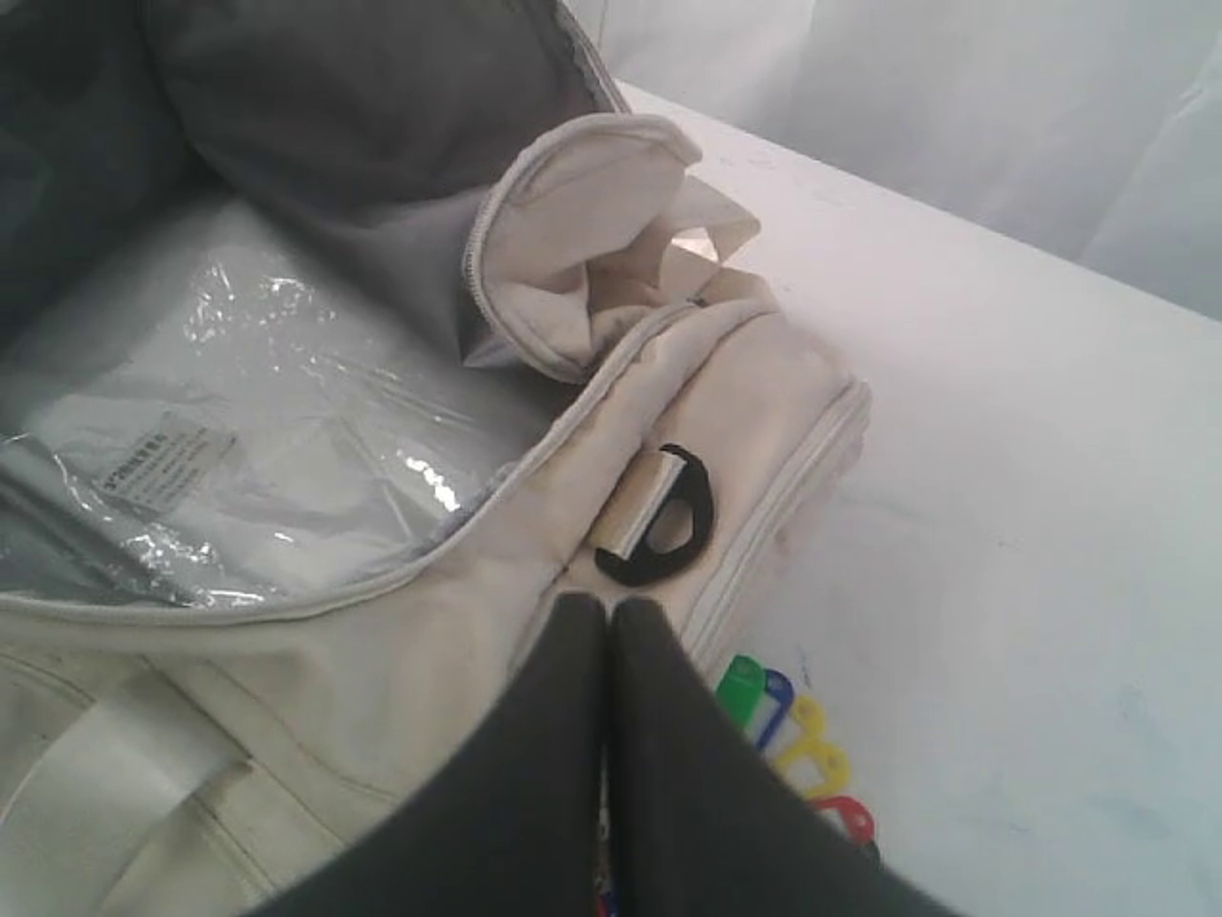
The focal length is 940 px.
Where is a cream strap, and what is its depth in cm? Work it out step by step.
Pixel: (142, 749)
Edge pixels: (42, 757), (139, 849)
Apparent size = sqrt((139 - 42)^2 + (849 - 757)^2) = 134 px
Physical size: about 3.6 cm
Distance = focal length * physical size / apparent size = 940 * 3.6 / 134 = 25.3 cm
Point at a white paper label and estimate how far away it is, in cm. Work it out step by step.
Pixel: (180, 449)
Edge pixels: (127, 501), (204, 428)
Apparent size = sqrt((204 - 127)^2 + (501 - 428)^2) = 106 px
Physical size: about 4.1 cm
Distance = focal length * physical size / apparent size = 940 * 4.1 / 106 = 36.4 cm
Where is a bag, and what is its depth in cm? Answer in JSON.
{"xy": [413, 371], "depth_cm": 41.6}
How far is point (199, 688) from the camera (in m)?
0.266
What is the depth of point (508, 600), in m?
0.277
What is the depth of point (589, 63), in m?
0.404
